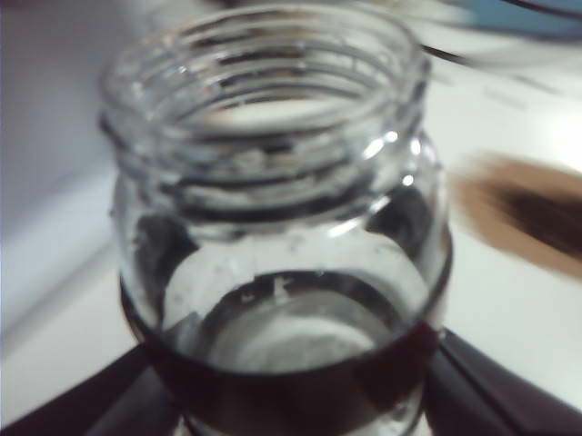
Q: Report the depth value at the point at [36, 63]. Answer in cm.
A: 21.2 centimeters
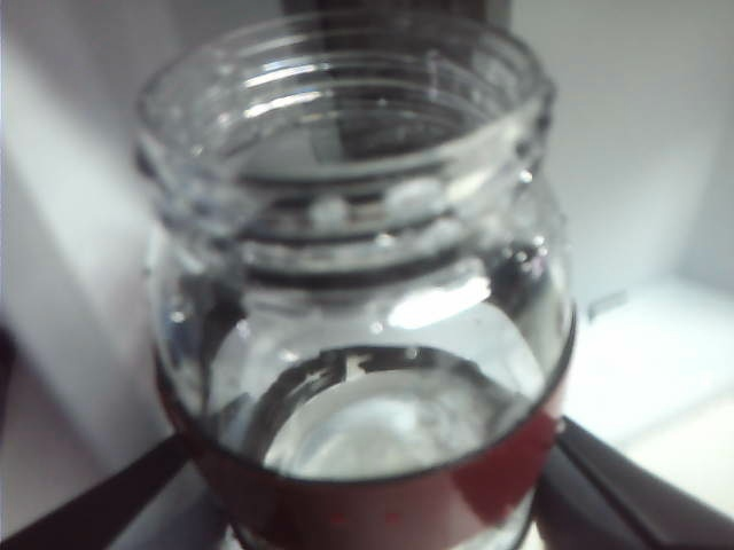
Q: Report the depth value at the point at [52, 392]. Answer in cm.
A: 28.3 centimeters
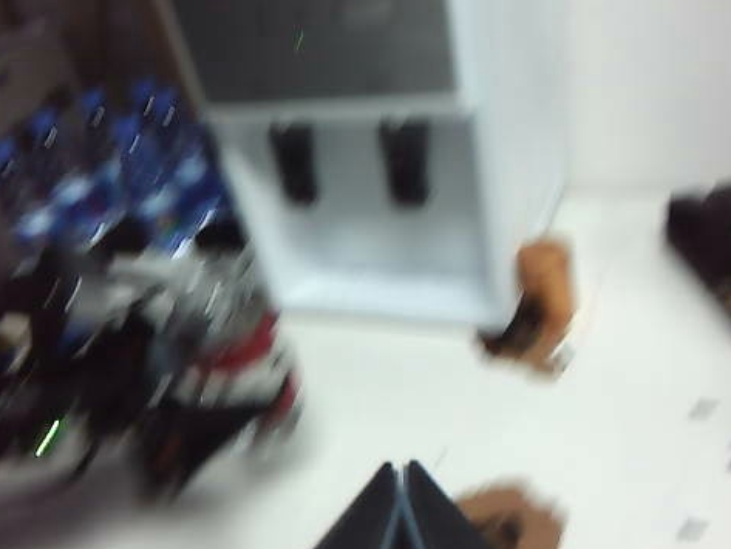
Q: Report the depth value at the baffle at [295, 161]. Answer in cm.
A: 60.3 centimeters
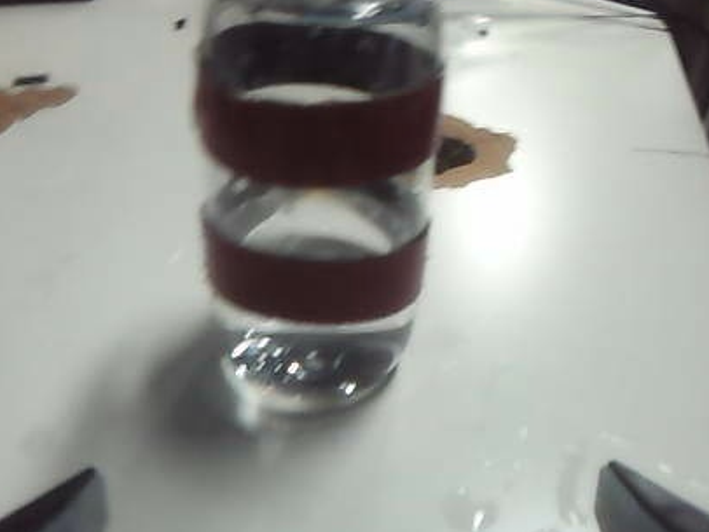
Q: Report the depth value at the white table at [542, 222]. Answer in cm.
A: 32.1 centimeters
